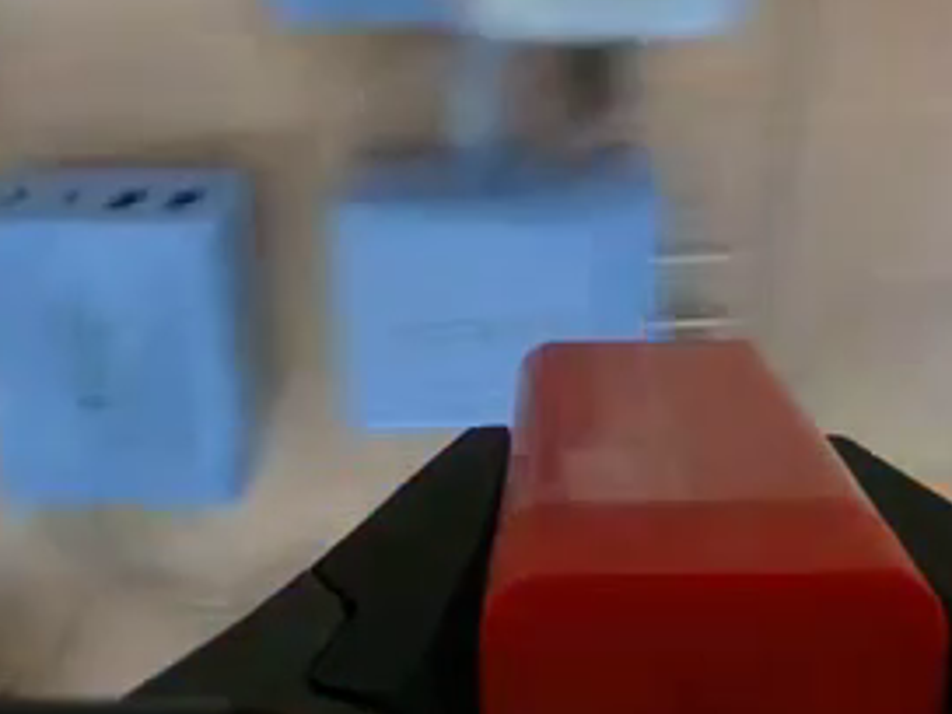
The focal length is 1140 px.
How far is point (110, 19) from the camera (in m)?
0.202
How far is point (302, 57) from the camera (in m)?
0.207
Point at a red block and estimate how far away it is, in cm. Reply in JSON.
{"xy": [712, 610], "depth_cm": 6.6}
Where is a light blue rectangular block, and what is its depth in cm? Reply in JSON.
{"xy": [96, 250], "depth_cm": 18.8}
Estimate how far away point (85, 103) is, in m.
0.208
